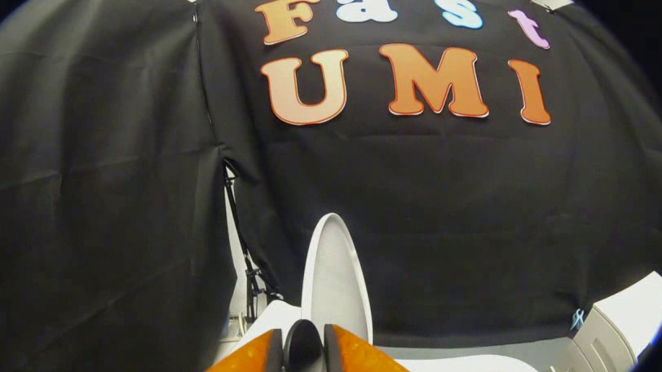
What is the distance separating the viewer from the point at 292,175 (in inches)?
45.12

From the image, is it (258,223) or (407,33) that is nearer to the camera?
(407,33)

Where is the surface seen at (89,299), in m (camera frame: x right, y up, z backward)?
(-0.637, -0.317, -0.422)

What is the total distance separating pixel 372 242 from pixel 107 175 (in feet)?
3.36

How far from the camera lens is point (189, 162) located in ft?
3.16

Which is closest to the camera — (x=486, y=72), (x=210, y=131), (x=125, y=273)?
(x=125, y=273)

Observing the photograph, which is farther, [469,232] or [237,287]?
[237,287]

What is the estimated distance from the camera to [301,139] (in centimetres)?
110.0

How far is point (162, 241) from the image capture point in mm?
763

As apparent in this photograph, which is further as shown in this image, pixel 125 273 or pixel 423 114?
pixel 423 114

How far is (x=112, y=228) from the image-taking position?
1.869ft

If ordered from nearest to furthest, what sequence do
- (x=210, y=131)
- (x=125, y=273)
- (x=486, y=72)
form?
(x=125, y=273) → (x=486, y=72) → (x=210, y=131)

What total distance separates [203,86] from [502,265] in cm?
163.5

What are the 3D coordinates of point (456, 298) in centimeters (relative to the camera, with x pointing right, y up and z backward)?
(60.4, -56.3, -104.0)

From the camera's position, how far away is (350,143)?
1.05m

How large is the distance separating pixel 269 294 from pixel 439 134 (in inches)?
47.34

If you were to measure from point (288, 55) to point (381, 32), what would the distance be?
16.58 inches

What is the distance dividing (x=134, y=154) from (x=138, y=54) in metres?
0.46

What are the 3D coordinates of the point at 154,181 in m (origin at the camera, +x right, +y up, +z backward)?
(-0.594, 0.039, -0.771)

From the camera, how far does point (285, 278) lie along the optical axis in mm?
1288

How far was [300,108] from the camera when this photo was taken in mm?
1072

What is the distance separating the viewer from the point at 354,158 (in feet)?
3.46

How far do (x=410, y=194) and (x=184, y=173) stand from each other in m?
0.89
